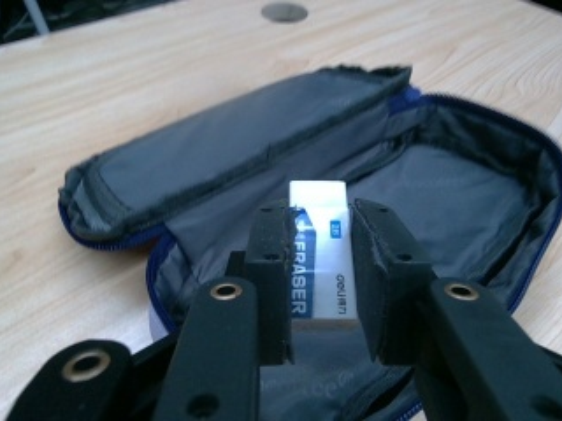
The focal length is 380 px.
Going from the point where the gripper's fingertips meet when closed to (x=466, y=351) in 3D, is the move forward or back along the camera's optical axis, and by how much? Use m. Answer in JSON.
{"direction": "back", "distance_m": 0.057}

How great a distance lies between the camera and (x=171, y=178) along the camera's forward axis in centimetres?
19.3

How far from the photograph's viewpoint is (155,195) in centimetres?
17.8

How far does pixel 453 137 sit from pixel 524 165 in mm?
46

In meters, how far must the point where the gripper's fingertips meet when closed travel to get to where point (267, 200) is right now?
0.094

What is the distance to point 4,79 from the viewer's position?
0.307 metres

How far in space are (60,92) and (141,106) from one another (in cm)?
6.9

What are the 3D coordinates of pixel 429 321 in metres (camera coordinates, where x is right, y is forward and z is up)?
(0.028, 0.070, -0.021)

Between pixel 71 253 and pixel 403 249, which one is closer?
pixel 403 249

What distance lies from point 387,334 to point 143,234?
4.96 inches

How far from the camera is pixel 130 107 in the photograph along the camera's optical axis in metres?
0.287

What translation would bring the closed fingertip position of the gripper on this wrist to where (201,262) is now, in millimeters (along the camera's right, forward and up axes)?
(-50, 78, -18)

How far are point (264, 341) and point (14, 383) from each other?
146mm

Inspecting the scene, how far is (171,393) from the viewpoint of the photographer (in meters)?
0.050

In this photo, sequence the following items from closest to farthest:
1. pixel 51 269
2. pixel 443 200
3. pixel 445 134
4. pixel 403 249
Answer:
pixel 403 249, pixel 51 269, pixel 443 200, pixel 445 134

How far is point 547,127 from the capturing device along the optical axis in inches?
11.29

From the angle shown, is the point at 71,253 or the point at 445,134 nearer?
the point at 71,253

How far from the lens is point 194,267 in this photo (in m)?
0.188

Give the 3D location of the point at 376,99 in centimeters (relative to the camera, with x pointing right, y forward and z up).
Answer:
(5.6, 22.1, 6.5)

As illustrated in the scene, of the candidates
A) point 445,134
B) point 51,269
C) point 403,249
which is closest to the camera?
point 403,249

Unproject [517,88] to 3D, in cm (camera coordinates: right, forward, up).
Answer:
(20.0, 31.9, 10.3)

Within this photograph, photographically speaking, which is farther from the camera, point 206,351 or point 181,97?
point 181,97

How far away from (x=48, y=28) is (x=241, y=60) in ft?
5.246

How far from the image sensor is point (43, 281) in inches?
7.62

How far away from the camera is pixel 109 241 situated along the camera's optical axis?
0.550ft

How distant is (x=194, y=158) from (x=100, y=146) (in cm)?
9.2

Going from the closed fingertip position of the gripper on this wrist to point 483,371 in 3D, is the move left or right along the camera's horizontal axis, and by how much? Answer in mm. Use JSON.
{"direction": "right", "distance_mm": 18}
